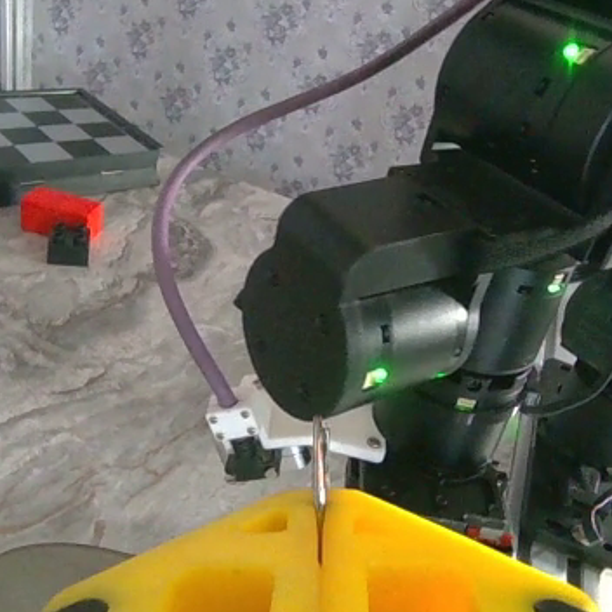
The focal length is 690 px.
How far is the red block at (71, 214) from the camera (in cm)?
56.9
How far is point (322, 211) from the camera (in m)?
0.205
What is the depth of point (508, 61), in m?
0.226
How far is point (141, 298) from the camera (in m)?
0.534
